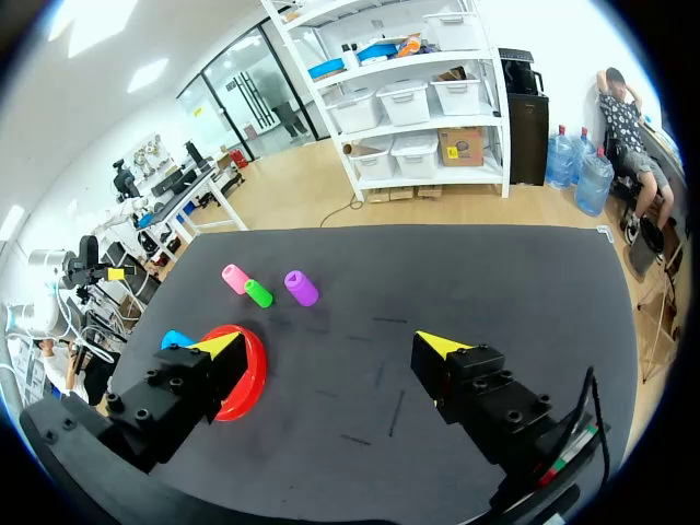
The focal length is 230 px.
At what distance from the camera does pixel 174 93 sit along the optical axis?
289.4cm

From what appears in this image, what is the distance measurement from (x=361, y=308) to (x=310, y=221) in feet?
5.286

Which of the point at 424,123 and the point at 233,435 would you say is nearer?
the point at 233,435

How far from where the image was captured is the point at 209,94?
2973 millimetres

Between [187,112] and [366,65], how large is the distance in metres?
4.386

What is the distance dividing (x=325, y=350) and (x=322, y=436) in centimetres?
12.1

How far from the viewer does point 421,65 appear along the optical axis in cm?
109.7

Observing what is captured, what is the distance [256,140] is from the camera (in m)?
3.702

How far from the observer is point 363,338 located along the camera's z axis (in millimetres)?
289

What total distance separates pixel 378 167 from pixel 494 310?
142.2 cm

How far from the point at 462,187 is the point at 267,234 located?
4.789 feet

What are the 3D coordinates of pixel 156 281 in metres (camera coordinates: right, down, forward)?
(-1.813, 0.263, 1.808)

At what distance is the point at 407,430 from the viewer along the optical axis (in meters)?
0.188

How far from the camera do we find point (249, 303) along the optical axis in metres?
0.419

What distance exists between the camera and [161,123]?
9.485 ft

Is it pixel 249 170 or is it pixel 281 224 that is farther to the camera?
pixel 249 170

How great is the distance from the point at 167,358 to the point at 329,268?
0.343 metres

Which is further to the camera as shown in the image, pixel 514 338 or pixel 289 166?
pixel 289 166

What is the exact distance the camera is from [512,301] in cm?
22.9

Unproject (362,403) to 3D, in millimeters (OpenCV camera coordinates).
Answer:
(30, 172, 230)

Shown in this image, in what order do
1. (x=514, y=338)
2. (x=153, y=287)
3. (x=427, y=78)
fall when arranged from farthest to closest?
(x=153, y=287) → (x=427, y=78) → (x=514, y=338)

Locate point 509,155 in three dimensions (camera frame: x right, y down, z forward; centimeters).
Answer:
(105.3, -61.1, 102.4)

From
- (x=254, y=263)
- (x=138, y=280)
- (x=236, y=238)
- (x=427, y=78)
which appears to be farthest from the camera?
(x=138, y=280)
